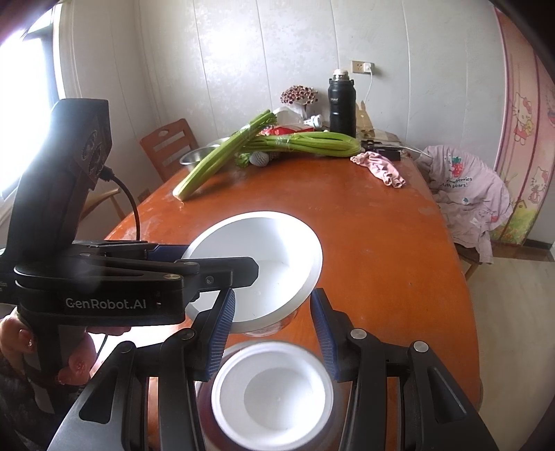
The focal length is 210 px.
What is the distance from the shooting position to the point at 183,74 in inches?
39.21

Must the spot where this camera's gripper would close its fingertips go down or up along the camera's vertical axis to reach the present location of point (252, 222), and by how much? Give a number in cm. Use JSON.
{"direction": "up", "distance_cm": 4.9}

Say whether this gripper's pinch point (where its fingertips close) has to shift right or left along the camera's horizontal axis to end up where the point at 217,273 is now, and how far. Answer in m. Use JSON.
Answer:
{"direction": "left", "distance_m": 0.032}

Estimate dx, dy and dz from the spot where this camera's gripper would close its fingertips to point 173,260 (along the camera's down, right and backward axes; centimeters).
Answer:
(-1.8, -8.2, -2.9)

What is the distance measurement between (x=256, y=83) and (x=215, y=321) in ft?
4.215

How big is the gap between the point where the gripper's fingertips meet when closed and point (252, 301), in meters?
0.033

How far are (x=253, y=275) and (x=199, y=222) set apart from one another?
1.199 feet

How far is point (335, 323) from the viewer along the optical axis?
0.085 meters

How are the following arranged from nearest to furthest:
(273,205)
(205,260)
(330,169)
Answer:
(205,260) → (273,205) → (330,169)

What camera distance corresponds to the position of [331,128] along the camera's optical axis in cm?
69.7

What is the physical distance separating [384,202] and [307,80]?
35.58 inches

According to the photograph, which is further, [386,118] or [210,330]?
[386,118]

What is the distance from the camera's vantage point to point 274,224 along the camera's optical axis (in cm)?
17.1

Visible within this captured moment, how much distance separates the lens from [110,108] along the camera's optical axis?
0.837 m

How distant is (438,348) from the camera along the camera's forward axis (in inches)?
7.39

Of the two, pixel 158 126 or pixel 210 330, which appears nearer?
pixel 210 330

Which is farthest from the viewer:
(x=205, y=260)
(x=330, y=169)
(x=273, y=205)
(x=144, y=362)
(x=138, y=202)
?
(x=138, y=202)

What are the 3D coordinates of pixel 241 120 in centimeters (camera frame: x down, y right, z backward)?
(-72.2, -20.0, -117.1)

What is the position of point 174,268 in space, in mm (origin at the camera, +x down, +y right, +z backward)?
(15, -46, -91)

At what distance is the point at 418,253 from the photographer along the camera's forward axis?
315 mm

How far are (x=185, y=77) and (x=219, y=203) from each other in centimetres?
116.6

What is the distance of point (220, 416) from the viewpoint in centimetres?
14.3

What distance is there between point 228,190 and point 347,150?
39.0cm

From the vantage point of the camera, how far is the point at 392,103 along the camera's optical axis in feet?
2.821

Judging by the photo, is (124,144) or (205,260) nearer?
(205,260)

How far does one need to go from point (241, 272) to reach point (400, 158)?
2.357ft

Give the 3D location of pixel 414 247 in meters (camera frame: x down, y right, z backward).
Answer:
(0.019, 0.254, -0.325)
